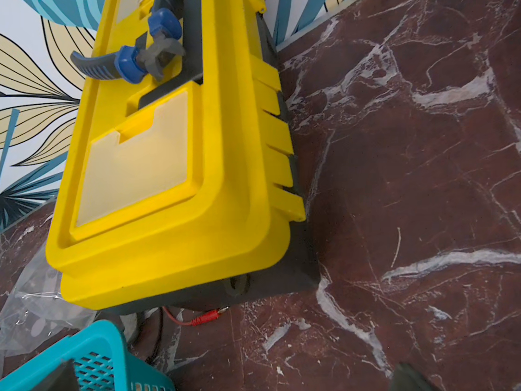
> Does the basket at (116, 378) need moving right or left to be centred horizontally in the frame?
right
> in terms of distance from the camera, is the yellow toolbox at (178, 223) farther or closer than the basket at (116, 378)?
closer
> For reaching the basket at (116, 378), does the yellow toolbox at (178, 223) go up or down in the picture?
down
